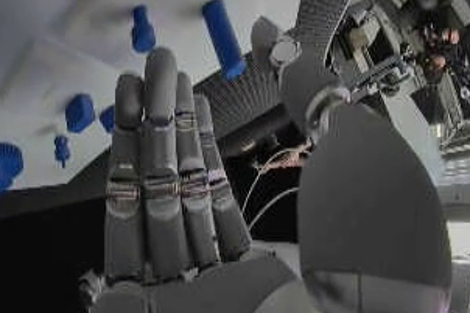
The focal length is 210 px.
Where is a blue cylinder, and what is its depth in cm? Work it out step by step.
Pixel: (218, 27)
Edge pixels: (210, 0), (237, 76)
Apparent size = √((237 - 210)² + (76 - 0)²) = 81 px
Real size ≈ 4.7 cm
Distance from the camera = focal length × real size / apparent size = 210 × 4.7 / 81 = 12.2 cm
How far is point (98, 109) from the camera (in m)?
0.150
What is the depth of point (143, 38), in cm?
9.5
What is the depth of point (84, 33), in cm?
8.9
